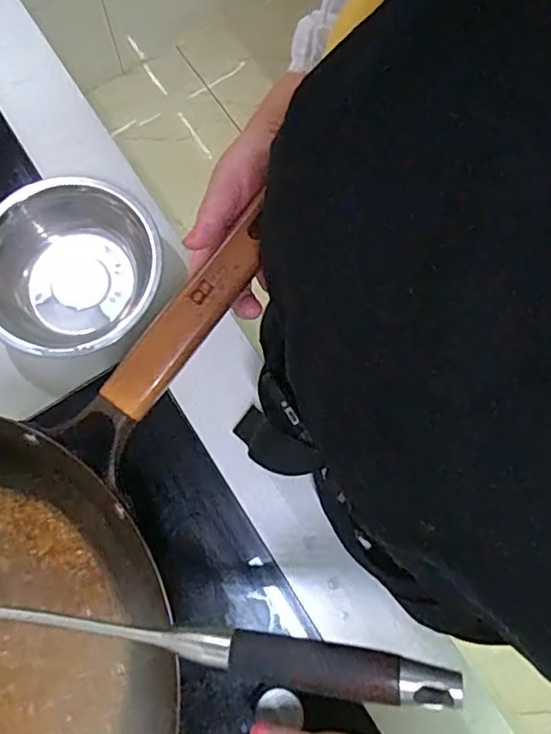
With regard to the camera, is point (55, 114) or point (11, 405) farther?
point (55, 114)

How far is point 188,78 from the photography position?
1.623m

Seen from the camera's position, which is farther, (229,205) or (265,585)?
(265,585)

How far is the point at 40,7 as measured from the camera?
1.261 meters

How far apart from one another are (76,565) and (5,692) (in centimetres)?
9.3

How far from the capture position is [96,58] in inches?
56.74

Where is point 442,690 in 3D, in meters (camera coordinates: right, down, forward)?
(0.081, 0.157, 0.303)

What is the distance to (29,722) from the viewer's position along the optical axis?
40.9 centimetres

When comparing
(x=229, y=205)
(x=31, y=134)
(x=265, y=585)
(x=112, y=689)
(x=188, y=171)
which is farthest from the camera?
(x=188, y=171)

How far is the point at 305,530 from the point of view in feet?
1.764

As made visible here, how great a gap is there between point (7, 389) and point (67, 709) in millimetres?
273

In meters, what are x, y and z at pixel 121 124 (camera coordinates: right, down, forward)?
(-0.410, -0.647, 1.513)

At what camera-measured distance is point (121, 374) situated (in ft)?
1.214

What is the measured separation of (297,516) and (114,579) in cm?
17.8

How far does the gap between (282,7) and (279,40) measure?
0.309 feet

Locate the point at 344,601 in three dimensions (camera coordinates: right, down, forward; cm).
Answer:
(5.8, 20.1, 52.5)

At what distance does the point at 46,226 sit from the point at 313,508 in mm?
369

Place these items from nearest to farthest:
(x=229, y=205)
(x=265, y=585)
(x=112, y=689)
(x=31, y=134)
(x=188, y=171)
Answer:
(x=229, y=205) < (x=112, y=689) < (x=265, y=585) < (x=31, y=134) < (x=188, y=171)

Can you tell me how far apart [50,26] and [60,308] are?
43.21 inches

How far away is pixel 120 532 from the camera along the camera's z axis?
1.445 feet

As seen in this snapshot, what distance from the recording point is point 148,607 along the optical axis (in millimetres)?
422

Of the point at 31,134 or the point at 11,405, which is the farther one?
the point at 31,134

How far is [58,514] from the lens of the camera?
17.29 inches
